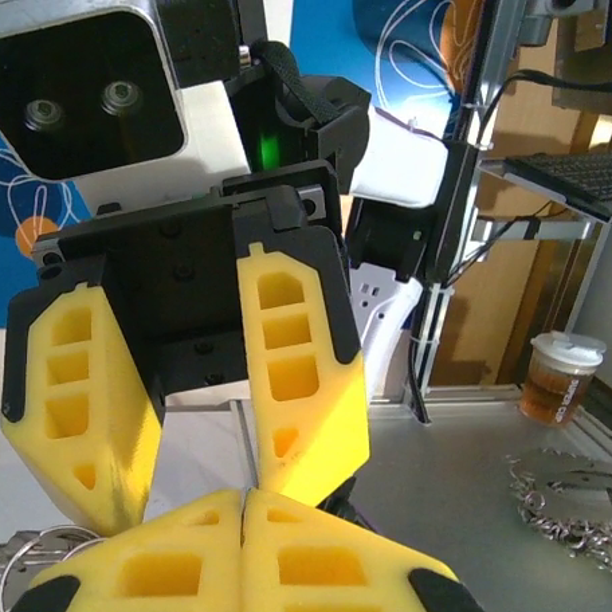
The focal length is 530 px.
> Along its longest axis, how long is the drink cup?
0.145 m
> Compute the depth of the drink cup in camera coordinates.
0.781 m
